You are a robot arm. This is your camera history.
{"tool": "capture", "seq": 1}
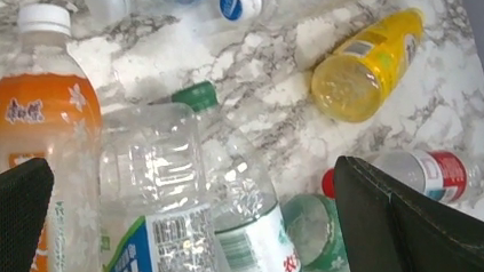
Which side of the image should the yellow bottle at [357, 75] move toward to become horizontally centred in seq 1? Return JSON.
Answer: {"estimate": "left"}
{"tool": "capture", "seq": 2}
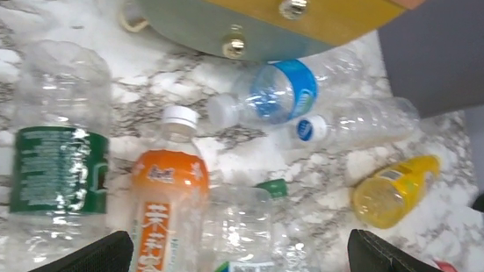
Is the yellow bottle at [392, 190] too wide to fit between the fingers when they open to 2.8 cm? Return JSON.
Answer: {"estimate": true}
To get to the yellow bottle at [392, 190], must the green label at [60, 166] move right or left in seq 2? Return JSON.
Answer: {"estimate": "right"}
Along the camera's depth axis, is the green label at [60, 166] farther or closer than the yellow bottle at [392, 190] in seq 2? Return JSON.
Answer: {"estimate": "closer"}
